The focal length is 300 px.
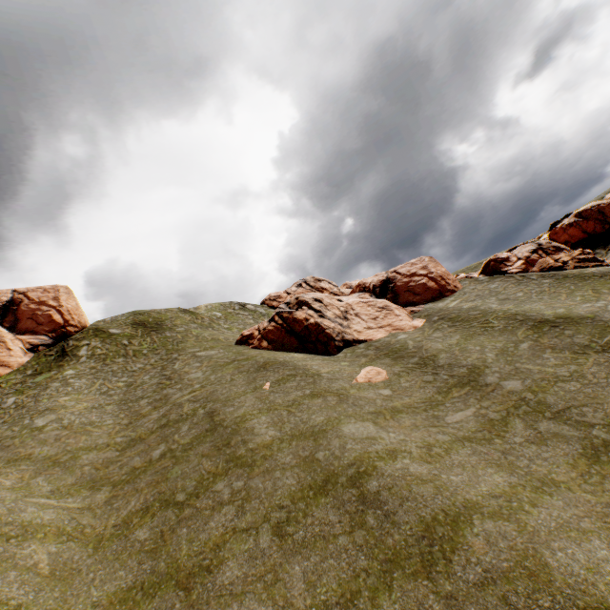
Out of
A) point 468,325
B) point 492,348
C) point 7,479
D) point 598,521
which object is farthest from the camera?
point 468,325

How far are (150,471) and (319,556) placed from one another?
9.88 m

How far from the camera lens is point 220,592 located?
8867 millimetres

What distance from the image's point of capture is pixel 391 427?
47.7 ft

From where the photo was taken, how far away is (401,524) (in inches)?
375

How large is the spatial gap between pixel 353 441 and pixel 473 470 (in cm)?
461

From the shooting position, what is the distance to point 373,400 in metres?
17.4

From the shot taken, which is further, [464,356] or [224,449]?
[464,356]

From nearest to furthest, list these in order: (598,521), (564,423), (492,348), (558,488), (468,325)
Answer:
(598,521)
(558,488)
(564,423)
(492,348)
(468,325)

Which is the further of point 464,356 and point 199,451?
point 464,356

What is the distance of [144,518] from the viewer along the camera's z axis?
12.2 meters

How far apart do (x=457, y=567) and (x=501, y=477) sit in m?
4.08

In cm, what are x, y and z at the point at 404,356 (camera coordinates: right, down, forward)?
(728, 379, 2228)

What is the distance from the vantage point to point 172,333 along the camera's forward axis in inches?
1468

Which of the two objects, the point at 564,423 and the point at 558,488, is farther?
the point at 564,423

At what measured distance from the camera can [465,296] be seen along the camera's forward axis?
3020 centimetres

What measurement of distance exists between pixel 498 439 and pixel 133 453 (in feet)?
60.0

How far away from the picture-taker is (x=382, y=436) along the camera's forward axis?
13836 mm

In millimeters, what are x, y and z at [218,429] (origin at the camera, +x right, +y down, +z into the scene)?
(-4671, 6735, 16516)

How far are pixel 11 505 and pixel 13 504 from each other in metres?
0.11

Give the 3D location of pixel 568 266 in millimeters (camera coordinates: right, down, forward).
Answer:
(25638, -3755, 29672)

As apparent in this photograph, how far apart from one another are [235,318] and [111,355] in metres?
18.1

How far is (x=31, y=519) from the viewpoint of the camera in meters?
12.0
